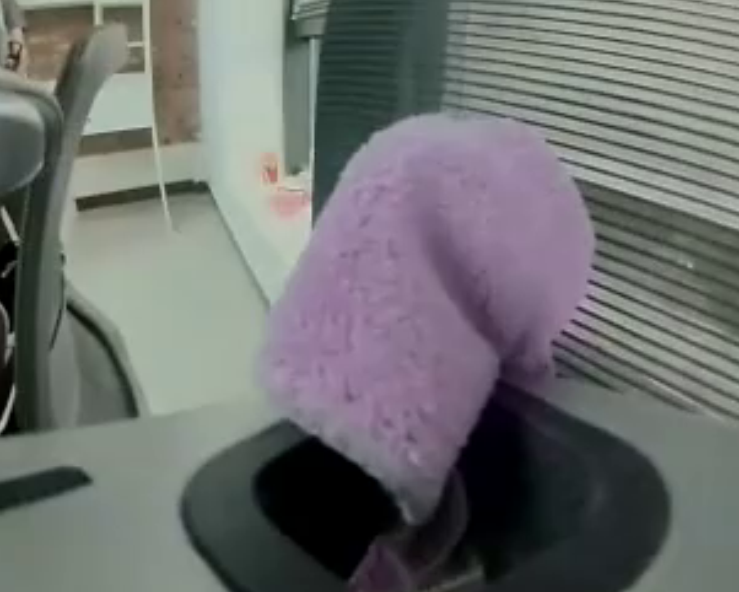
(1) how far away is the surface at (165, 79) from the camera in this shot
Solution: 2.02 m.
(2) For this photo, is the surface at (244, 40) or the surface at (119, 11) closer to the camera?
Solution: The surface at (244, 40).
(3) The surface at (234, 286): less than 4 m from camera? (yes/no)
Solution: Yes.
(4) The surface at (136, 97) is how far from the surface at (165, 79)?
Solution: 0.27 m.
